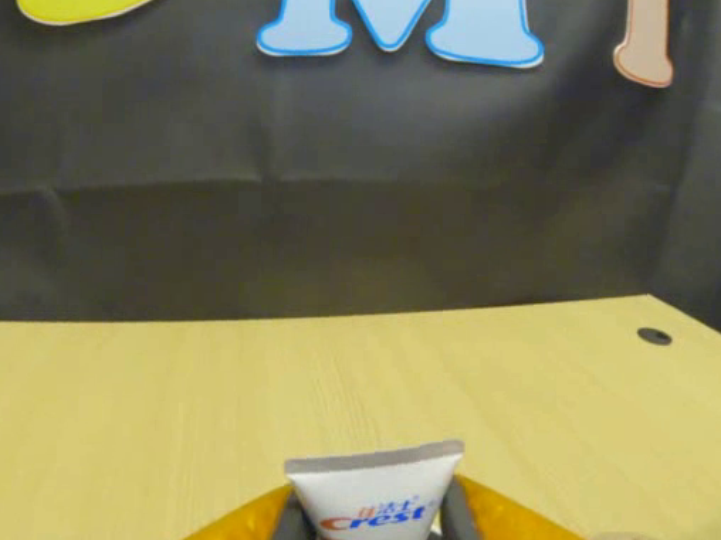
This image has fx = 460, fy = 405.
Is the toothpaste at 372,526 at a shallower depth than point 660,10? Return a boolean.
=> True
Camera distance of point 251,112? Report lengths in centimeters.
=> 53.6
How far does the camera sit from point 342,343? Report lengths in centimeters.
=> 55.5
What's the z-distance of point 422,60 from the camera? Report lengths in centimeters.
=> 54.4
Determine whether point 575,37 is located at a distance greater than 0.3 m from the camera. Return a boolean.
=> True
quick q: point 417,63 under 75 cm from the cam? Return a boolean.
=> True
